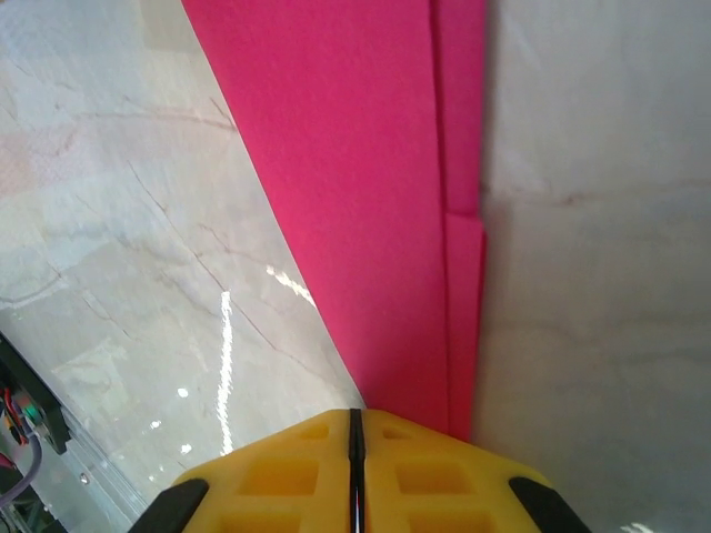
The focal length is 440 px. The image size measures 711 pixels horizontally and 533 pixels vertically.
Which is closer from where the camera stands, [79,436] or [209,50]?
[209,50]

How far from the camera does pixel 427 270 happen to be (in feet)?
0.222

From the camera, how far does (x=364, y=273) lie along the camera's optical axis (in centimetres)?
7.7

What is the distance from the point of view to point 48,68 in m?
0.118

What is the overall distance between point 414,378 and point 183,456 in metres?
0.144

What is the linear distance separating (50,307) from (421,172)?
22.5 cm

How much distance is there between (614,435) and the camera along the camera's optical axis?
6.1 cm

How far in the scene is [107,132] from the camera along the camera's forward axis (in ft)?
0.369

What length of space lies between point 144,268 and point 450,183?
10.5 centimetres

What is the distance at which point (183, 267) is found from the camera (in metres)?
0.117

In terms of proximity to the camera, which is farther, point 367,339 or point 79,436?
point 79,436

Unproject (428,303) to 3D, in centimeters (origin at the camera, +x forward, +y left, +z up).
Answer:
(7.0, -1.3, -0.6)

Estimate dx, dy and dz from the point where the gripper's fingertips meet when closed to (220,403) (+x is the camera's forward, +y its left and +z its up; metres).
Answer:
(0.045, 0.043, -0.008)

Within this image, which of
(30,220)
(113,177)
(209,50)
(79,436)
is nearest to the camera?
(209,50)

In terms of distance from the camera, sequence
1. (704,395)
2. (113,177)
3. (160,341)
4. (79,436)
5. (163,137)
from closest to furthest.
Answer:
(704,395)
(163,137)
(113,177)
(160,341)
(79,436)

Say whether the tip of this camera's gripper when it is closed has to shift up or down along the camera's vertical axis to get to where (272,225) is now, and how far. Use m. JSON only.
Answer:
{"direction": "up", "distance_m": 0.043}

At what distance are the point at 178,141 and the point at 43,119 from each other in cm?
7.0

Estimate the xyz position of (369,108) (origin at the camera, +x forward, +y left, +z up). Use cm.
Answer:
(6.3, -0.3, 2.3)

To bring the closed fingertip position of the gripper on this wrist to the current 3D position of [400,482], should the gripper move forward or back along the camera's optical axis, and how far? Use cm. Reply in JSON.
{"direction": "back", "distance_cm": 2.4}

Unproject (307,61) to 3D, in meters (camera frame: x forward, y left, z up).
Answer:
(0.066, 0.007, 0.031)

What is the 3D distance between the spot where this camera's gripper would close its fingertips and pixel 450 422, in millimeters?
23

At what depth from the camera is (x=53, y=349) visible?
252 mm

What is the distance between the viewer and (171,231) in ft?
0.369

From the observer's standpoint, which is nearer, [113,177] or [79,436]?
[113,177]

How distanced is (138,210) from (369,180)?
0.080m

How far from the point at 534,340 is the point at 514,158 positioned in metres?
0.026

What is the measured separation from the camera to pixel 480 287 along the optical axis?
0.209 feet
